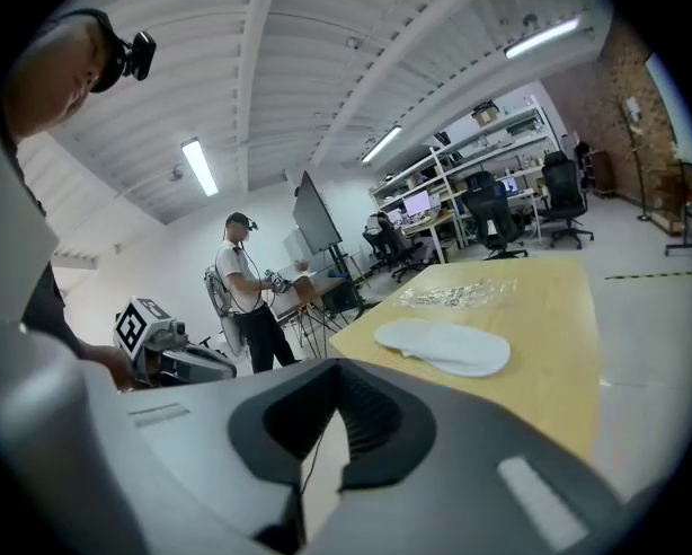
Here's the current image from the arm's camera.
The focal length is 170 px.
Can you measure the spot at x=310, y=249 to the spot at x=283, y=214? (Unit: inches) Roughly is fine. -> Best guess: 48 in.
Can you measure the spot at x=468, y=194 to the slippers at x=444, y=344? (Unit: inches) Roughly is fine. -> Best guess: 75 in.
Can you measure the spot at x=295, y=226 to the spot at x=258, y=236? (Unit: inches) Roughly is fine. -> Best guess: 30 in.
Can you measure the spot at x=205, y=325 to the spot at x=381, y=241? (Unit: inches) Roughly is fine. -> Best guess: 139 in.
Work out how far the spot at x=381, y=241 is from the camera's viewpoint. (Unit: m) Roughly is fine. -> It's roughly 3.16 m from the lens.
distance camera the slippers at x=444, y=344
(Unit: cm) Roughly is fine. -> Depth: 31 cm.
